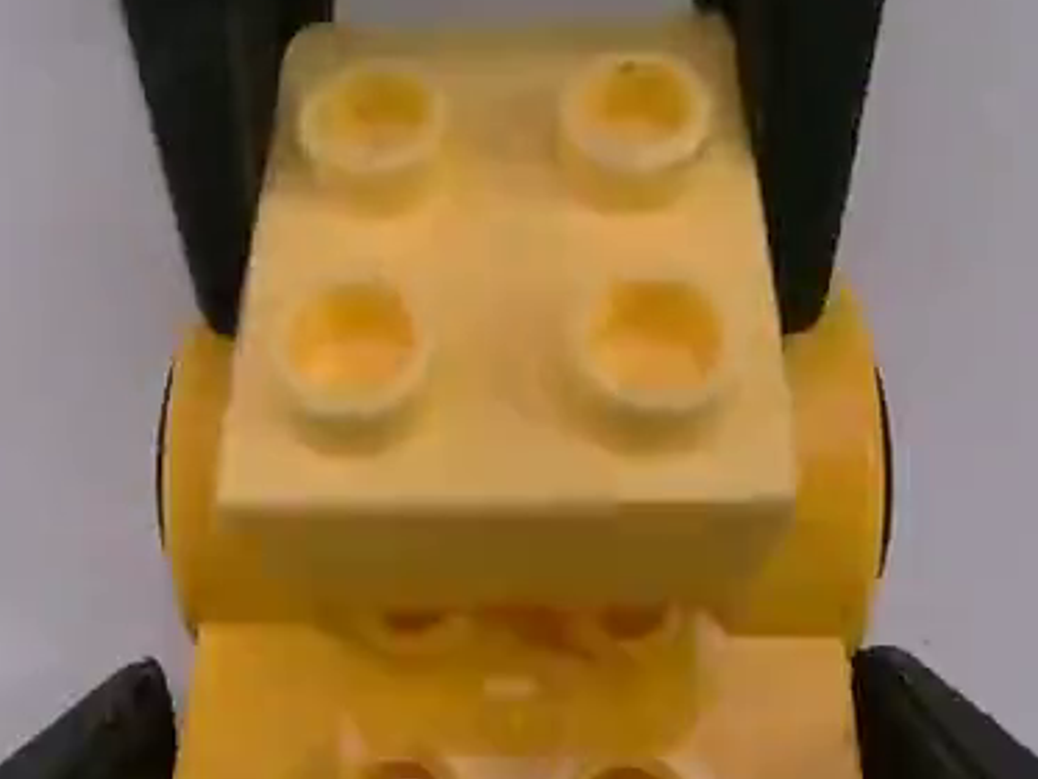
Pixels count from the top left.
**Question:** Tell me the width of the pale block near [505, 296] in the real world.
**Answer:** roughly 33mm

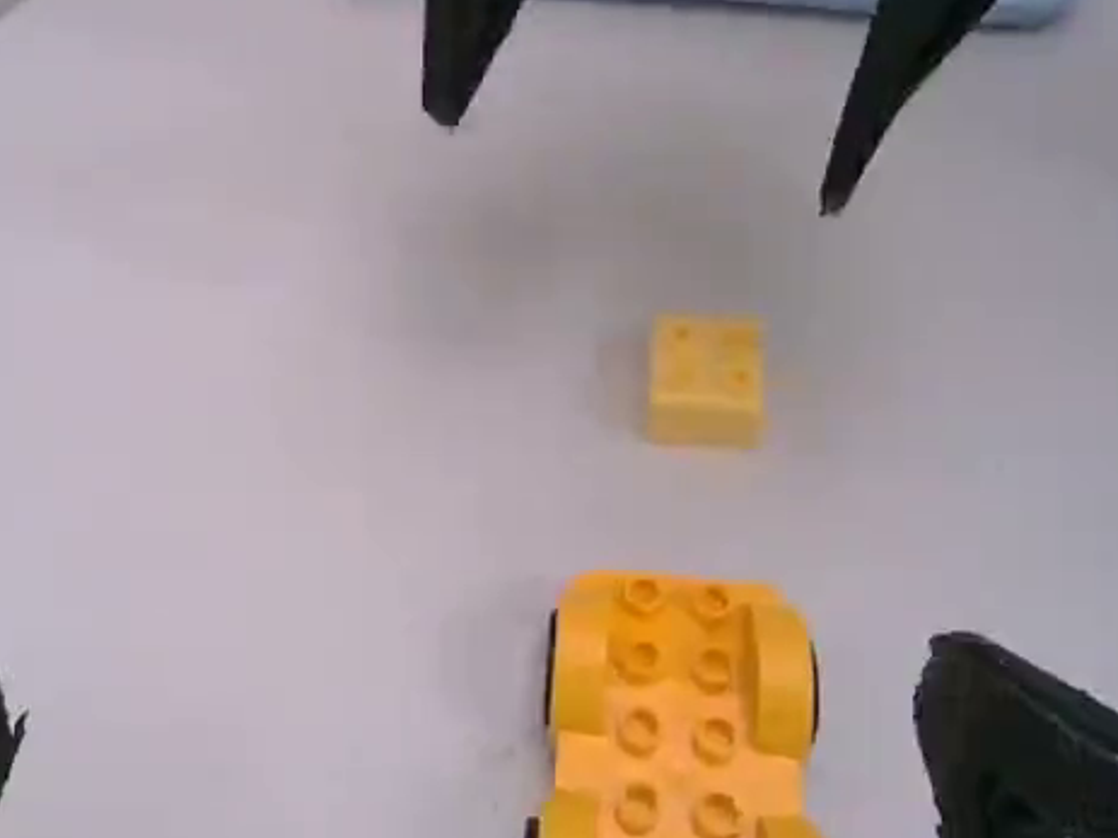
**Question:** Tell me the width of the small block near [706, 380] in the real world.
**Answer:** roughly 33mm

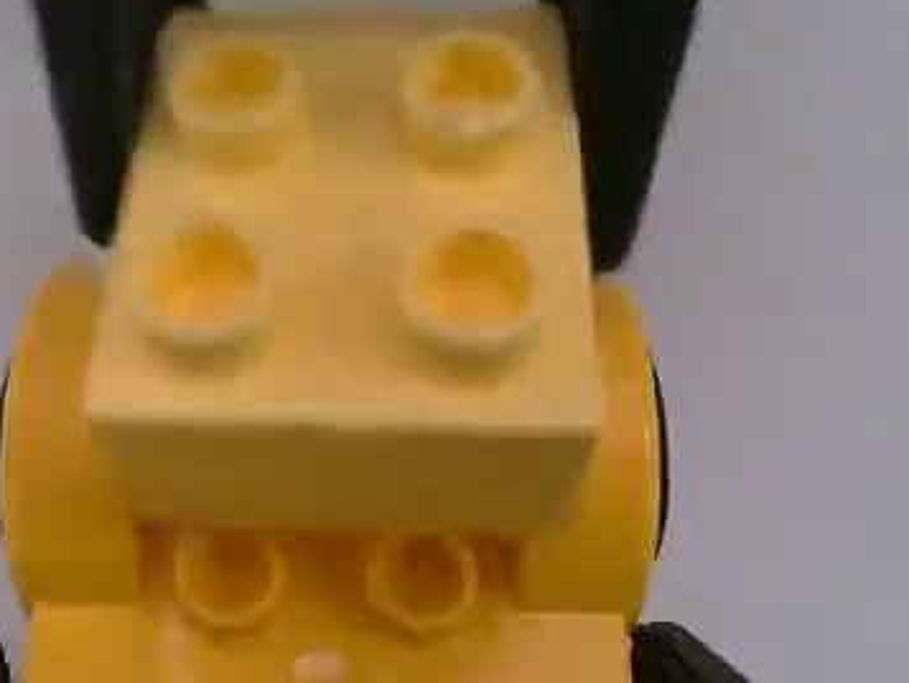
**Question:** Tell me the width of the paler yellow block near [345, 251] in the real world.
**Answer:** roughly 34mm

